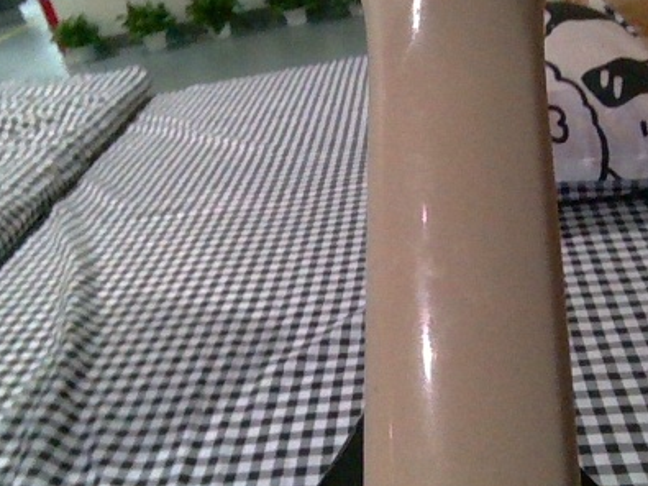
<question>Okay, how far behind the brush at pixel (463, 209) does the spot at pixel (12, 174) sit?</question>
<answer>1064 mm</answer>
<question>what depth is the spot at pixel (506, 319) at</question>
<answer>74 mm</answer>
<question>Need to know if the spot at pixel (471, 22) is further from the camera than the spot at pixel (579, 342).</question>
<answer>no</answer>
<question>nearer the camera? the spot at pixel (269, 92) or the spot at pixel (237, 363)</question>
<answer>the spot at pixel (237, 363)</answer>
<question>Now find how far the brush at pixel (463, 209) is from the spot at pixel (237, 363).</question>
<answer>617 mm</answer>
<question>How far does the spot at pixel (433, 301) lie from the point of view of this shot?</question>
<answer>76 mm</answer>
